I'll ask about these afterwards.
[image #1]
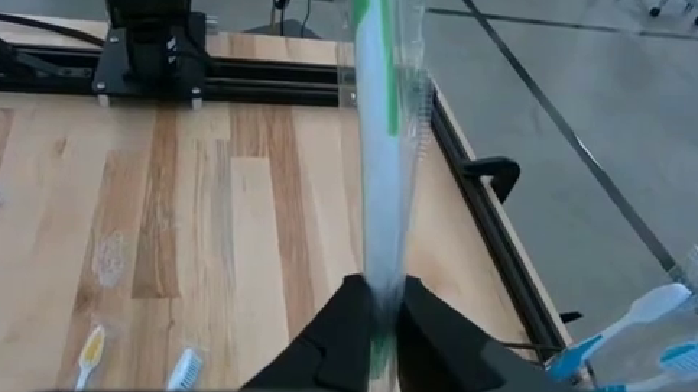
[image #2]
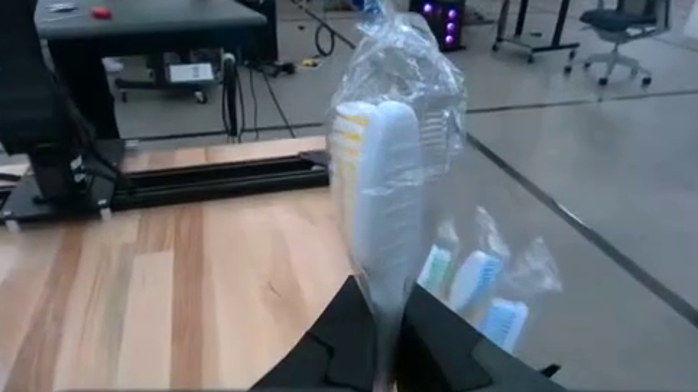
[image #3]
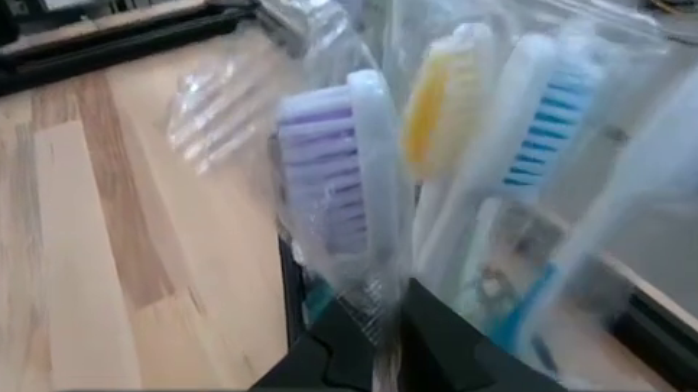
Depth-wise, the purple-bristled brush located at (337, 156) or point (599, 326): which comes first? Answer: purple-bristled brush located at (337, 156)
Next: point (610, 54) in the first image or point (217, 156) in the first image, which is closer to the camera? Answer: point (217, 156) in the first image
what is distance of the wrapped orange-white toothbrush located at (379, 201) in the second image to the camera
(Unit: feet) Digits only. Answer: 0.3
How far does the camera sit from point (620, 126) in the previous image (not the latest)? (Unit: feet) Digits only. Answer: 10.6
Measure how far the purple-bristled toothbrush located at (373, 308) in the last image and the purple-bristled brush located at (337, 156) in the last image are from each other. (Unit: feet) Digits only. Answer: 0.1
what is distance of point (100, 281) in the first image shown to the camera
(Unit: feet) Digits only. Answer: 1.3
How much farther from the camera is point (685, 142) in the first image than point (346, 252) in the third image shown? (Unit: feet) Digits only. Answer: 7.9
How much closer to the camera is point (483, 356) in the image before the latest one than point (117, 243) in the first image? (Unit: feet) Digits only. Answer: 1.2
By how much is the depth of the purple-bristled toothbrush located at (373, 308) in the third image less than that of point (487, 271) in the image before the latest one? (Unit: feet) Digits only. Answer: 0.5
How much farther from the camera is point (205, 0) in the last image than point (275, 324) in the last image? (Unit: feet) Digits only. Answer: 1.2
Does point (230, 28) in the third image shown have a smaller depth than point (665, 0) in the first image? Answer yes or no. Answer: yes
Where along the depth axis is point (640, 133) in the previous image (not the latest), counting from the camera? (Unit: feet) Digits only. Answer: 10.2
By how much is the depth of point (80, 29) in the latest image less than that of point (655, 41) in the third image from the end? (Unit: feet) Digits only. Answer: 9.2
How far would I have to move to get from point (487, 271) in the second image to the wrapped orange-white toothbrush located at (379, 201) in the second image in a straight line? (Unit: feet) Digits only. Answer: 0.5
